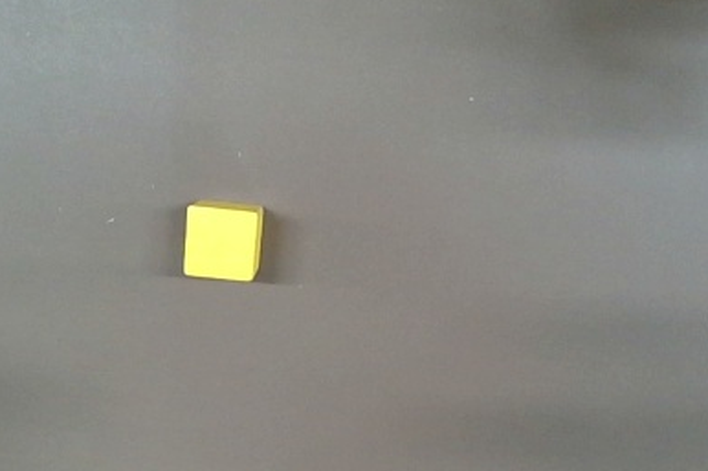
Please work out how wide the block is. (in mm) Just about 56 mm.
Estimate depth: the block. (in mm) About 495 mm.
